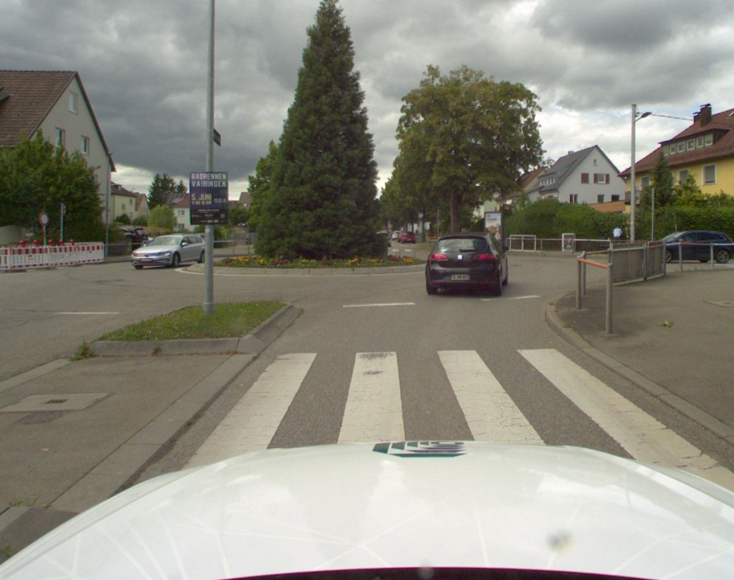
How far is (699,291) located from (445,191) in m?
33.7

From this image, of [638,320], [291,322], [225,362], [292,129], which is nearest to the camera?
[225,362]

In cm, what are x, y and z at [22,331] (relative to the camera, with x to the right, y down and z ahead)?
(-552, 62, 959)

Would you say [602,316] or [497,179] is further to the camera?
[497,179]

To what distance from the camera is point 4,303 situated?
14.0 m

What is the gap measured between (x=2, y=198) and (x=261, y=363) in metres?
30.6

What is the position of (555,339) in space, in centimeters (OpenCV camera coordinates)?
(257, 66, 744)

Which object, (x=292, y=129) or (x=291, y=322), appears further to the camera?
(x=292, y=129)

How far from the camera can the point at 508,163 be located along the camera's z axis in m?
46.1

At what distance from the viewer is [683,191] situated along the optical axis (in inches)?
1347

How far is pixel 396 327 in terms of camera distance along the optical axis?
8693mm

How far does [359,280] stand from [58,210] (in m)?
22.7

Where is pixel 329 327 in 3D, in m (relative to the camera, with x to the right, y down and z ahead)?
(-0.55, 0.56, 8.95)

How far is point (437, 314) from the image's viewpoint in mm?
9956

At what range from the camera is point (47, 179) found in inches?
1239

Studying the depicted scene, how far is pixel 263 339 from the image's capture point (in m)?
7.83

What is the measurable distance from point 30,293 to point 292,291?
733 centimetres

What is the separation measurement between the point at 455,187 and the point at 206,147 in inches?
1554

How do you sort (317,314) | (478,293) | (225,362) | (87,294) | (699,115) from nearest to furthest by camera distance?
(225,362) < (317,314) < (478,293) < (87,294) < (699,115)

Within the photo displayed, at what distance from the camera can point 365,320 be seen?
9421 millimetres

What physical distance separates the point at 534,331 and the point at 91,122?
43288 mm

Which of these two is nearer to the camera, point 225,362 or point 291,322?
point 225,362

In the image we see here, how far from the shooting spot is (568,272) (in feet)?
62.5
